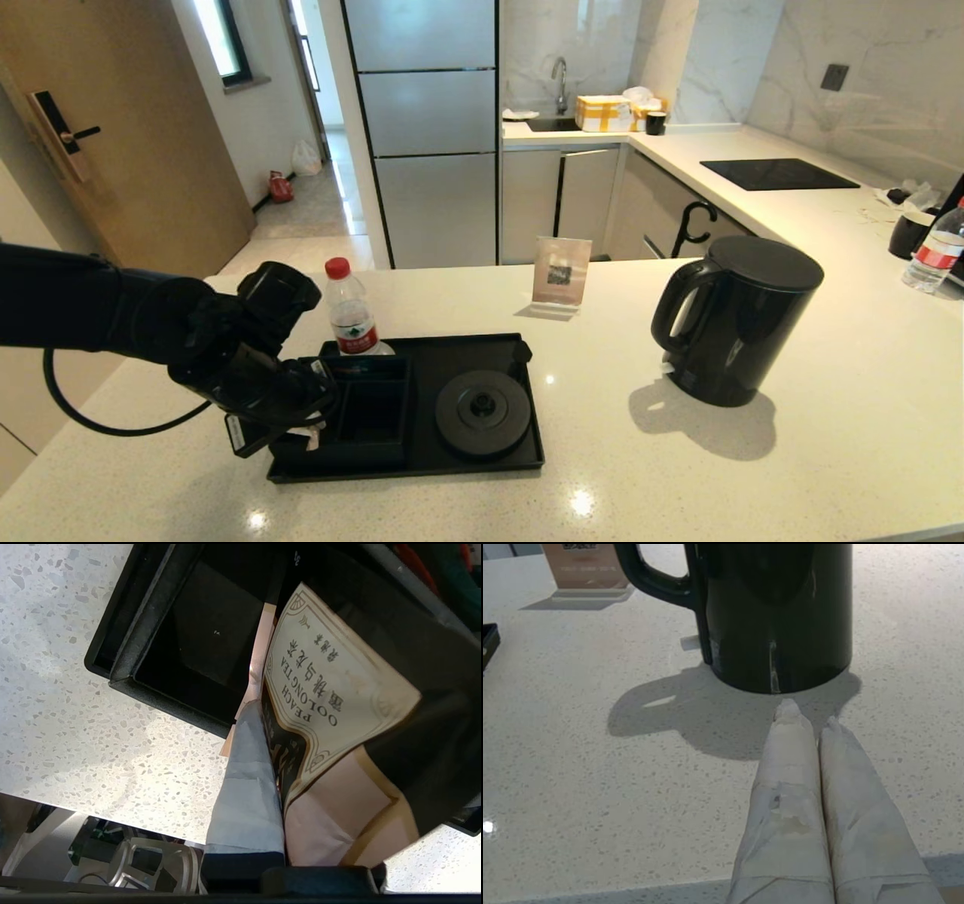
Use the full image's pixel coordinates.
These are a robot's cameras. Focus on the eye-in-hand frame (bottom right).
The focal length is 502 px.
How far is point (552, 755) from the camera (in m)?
0.41
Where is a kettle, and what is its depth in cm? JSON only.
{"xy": [779, 575], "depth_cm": 37.3}
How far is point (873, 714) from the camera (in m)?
0.42
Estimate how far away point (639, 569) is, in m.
0.40
